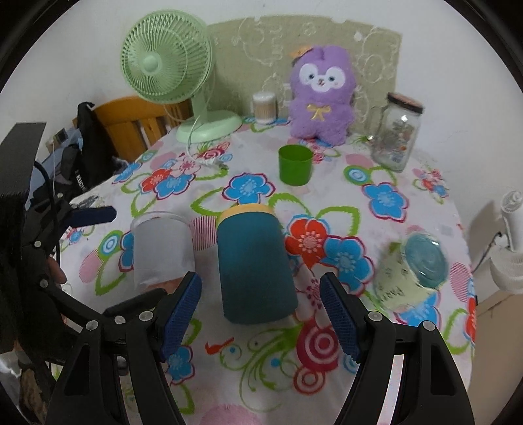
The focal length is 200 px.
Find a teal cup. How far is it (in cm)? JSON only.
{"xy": [255, 265], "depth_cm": 16.4}
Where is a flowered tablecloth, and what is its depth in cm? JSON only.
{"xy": [314, 343], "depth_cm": 16.2}
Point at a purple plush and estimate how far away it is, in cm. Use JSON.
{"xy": [322, 95], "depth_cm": 31.3}
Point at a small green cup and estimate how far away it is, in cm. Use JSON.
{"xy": [294, 165], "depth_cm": 27.3}
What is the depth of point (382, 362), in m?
0.047
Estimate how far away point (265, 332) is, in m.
0.174
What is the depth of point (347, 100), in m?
0.319
